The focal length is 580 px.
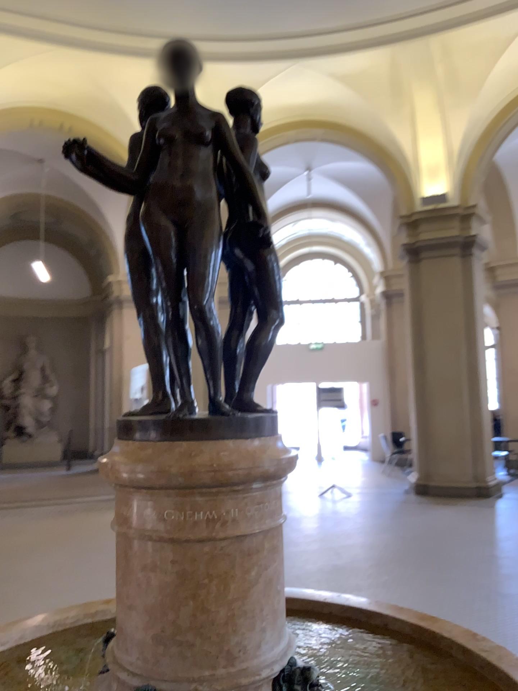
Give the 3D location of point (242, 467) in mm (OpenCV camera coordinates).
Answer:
(-41, 291, 1366)

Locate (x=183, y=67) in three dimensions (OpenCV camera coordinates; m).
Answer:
(-0.20, -0.71, 1.49)

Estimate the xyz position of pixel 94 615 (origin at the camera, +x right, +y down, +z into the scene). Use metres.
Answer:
(-0.64, 1.04, 2.23)

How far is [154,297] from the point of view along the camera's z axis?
1.51 meters

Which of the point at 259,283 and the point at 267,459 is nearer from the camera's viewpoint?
the point at 267,459

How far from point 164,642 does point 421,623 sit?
1.08 m

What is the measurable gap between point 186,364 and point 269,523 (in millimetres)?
455

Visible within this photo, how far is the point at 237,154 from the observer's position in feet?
5.16

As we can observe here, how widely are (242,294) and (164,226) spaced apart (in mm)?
357

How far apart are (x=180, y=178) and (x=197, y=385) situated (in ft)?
1.71

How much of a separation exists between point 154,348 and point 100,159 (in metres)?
0.52

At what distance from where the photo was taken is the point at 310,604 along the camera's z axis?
231 centimetres

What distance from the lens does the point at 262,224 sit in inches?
61.3

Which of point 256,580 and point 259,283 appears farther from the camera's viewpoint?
point 259,283

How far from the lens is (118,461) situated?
1.40m

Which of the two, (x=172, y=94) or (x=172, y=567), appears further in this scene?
(x=172, y=94)

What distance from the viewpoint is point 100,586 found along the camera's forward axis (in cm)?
297

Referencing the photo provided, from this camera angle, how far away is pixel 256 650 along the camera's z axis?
139 cm

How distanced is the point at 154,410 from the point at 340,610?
1.29m

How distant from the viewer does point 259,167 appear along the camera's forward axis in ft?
5.29

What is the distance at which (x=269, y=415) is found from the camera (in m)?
1.54
